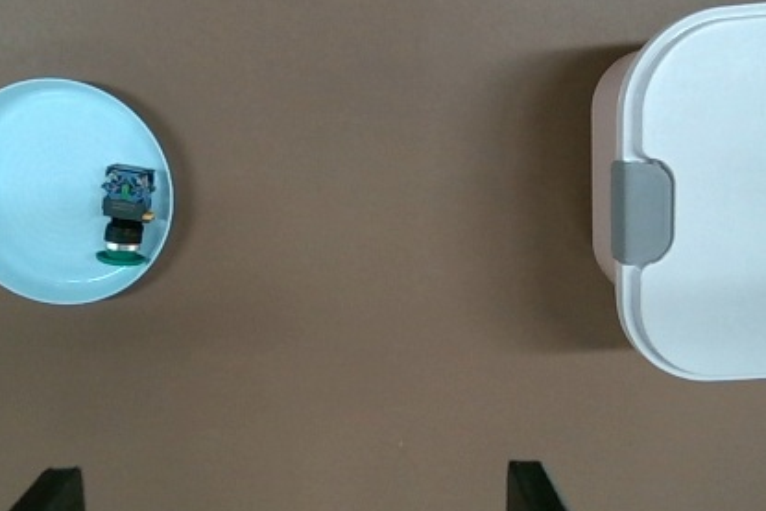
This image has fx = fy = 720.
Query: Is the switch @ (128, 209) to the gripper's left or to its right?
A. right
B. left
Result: B
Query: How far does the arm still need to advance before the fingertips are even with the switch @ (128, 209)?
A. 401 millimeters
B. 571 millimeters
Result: A
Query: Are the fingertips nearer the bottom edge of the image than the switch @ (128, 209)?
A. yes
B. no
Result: A
